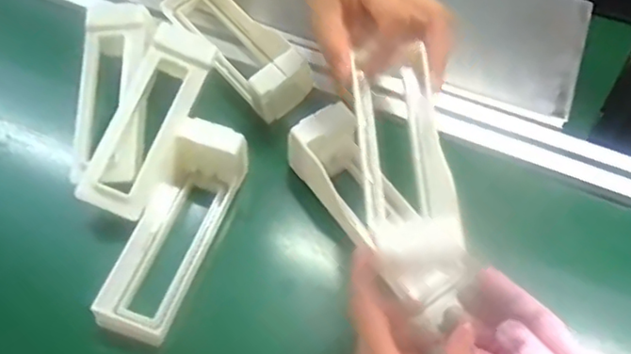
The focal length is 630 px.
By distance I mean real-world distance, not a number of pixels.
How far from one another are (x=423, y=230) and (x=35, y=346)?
284 millimetres

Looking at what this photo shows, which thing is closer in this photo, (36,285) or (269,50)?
(36,285)

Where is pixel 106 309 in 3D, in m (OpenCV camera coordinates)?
(-0.141, 0.090, 0.429)

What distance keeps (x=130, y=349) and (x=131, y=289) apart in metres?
0.042

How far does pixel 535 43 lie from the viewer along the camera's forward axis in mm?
619

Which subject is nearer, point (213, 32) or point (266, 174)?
point (266, 174)

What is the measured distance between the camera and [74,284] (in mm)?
477

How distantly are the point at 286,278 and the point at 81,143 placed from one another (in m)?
0.193

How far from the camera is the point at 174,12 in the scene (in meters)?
0.579

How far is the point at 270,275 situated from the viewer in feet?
1.608

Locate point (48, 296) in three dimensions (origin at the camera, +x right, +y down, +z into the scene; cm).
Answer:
(-19.9, 8.9, 47.0)

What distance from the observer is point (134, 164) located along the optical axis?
0.494 metres

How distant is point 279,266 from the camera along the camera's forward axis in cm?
49.3

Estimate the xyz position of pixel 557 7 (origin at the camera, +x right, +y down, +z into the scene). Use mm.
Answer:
(250, -176, 653)

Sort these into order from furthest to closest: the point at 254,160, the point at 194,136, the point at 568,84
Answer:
the point at 568,84, the point at 254,160, the point at 194,136

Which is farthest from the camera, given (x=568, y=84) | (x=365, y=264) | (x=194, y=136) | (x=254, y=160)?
(x=568, y=84)

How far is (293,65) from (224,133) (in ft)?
0.281

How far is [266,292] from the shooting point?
1.586 ft

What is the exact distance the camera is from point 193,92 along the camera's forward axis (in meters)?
0.511

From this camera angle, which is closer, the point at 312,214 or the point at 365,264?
the point at 365,264

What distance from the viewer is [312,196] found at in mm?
515

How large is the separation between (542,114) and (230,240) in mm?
292

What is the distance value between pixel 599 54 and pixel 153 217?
1.643 metres
